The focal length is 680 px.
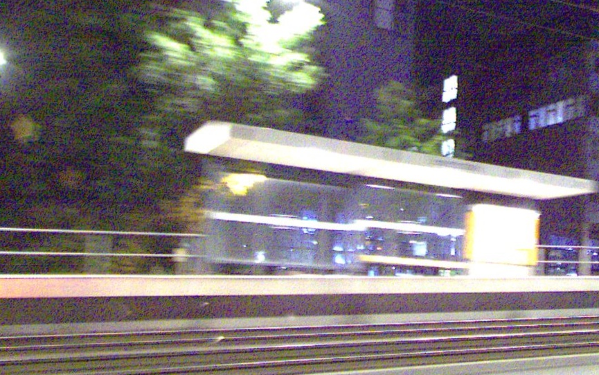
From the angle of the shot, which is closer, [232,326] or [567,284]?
[232,326]

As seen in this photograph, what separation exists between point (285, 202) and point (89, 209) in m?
20.0

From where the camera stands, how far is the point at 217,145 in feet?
53.7

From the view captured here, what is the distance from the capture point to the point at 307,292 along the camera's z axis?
1553cm

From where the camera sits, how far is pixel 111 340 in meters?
11.2

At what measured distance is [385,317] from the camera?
14.6 meters

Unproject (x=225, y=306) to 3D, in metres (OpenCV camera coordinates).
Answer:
(-1.54, 2.45, 14.84)

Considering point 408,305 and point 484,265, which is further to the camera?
point 484,265

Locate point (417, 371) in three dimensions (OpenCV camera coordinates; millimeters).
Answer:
(1370, 2051, 7685)

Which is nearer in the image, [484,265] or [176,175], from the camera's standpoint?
[484,265]

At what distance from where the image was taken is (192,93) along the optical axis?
25638 mm

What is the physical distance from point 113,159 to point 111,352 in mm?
17678

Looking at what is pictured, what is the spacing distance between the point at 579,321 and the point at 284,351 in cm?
797

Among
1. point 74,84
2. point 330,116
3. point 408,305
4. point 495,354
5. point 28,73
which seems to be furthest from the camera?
point 330,116

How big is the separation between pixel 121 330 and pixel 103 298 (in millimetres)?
1481

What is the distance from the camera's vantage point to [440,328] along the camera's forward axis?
13.3 meters

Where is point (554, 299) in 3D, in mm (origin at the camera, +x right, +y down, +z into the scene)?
(7116, 2983, 18111)

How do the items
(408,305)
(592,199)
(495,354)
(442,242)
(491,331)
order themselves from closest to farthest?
1. (495,354)
2. (491,331)
3. (408,305)
4. (592,199)
5. (442,242)

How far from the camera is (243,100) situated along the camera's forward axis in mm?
25894

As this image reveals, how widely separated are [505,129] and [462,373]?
6225cm

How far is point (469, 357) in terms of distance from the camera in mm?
8198

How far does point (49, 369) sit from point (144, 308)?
6.73 meters

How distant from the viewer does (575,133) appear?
54506mm
